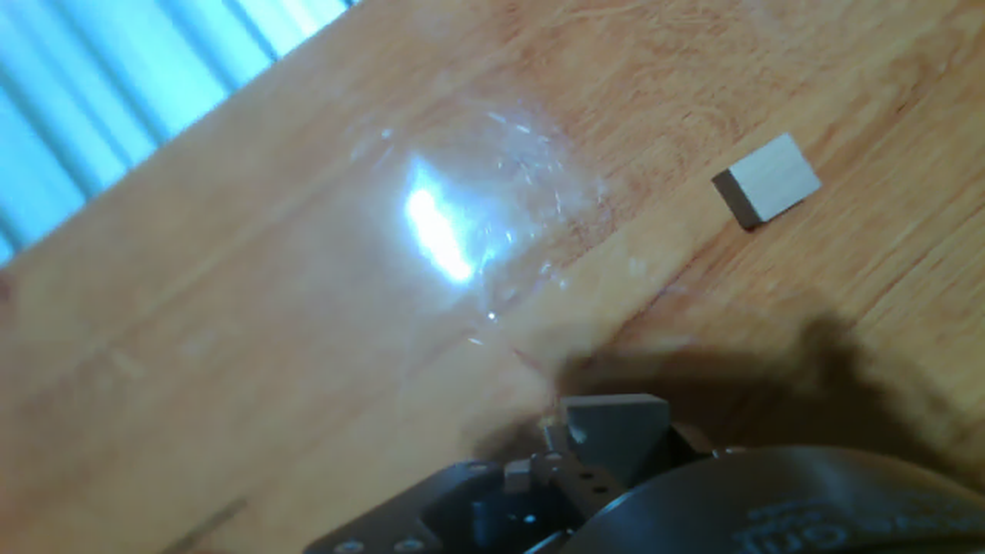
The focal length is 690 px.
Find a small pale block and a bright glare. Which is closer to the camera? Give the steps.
Small pale block: at (771, 179), depth ≈ 30.9 cm
Bright glare: at (433, 225), depth ≈ 34.1 cm
Comparison: 30.9 < 34.1
Answer: small pale block
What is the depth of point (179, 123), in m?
0.344
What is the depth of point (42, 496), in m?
0.344
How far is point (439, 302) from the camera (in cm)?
34.2
